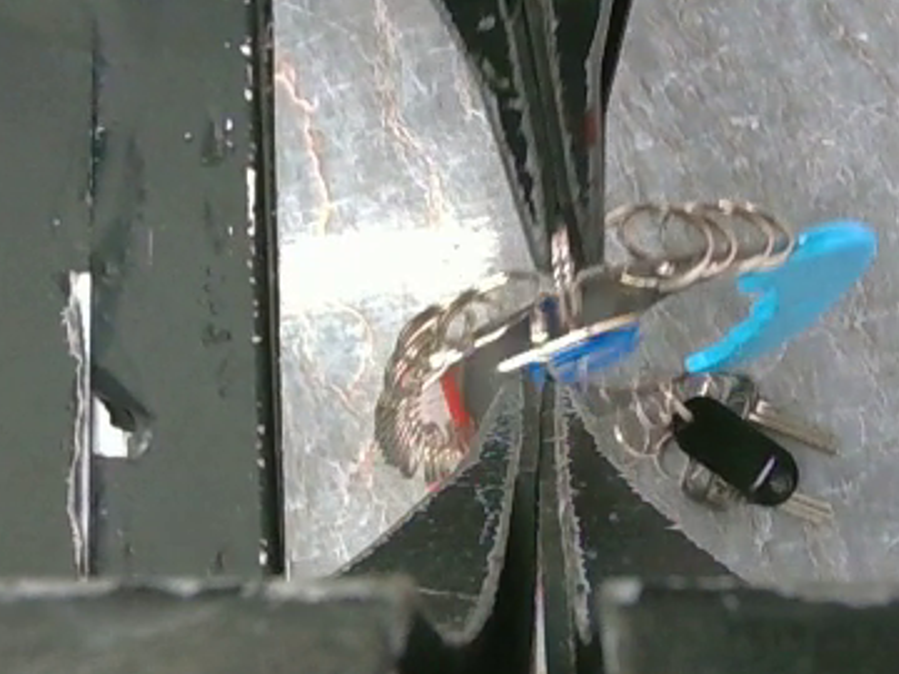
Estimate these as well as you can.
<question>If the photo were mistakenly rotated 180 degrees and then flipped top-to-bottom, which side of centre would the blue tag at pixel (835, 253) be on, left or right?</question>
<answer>Left.</answer>
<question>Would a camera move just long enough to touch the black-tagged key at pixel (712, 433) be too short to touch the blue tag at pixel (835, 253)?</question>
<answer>No.</answer>
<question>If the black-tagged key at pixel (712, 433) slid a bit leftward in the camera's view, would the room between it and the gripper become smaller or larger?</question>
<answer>Smaller.</answer>
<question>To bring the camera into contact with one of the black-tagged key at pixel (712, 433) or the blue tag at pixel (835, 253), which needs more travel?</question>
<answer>The black-tagged key.</answer>
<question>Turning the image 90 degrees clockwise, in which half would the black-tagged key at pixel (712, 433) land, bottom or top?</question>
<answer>Bottom.</answer>
